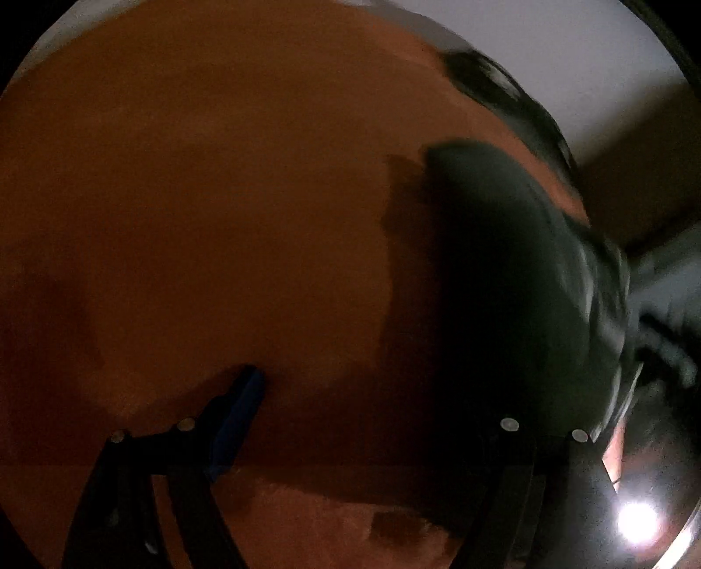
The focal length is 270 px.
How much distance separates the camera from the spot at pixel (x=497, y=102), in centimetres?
Depth: 40.8 centimetres.
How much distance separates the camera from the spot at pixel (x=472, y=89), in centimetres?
Depth: 40.3 centimetres.
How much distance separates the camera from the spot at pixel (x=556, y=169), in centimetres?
Depth: 48.7 centimetres.
